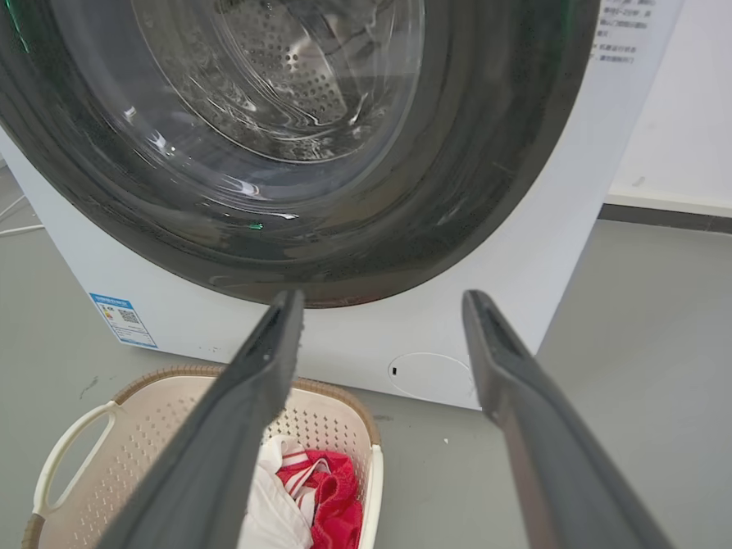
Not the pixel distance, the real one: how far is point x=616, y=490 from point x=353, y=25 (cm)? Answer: 35.1 centimeters
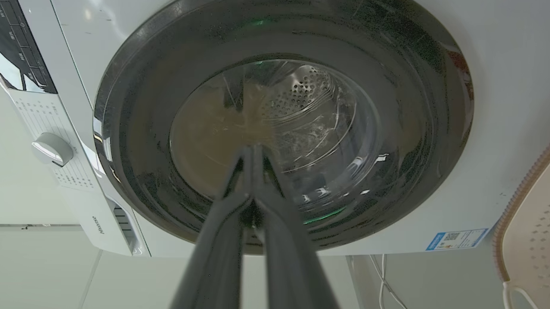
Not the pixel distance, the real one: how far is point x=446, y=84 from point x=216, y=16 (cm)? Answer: 26.6 centimeters
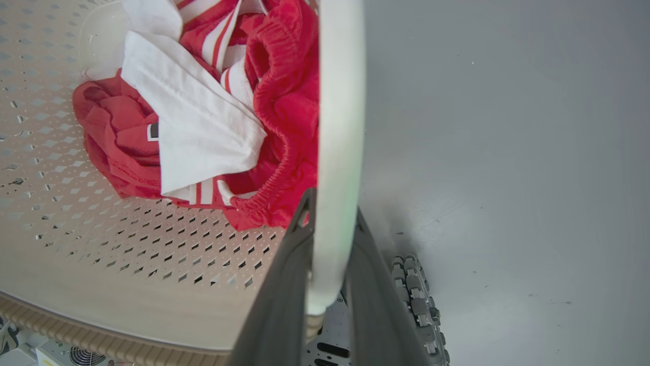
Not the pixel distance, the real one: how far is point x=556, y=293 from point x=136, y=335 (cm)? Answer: 39.0 centimeters
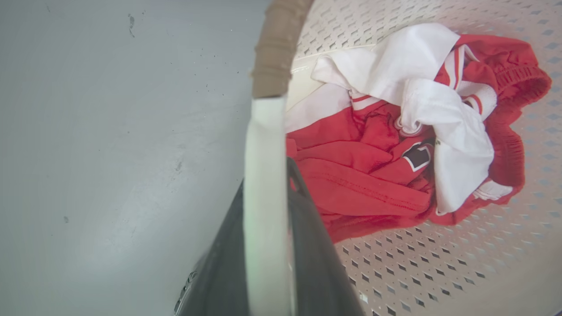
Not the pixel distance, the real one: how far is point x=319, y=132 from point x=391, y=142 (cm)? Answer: 7.2 centimeters
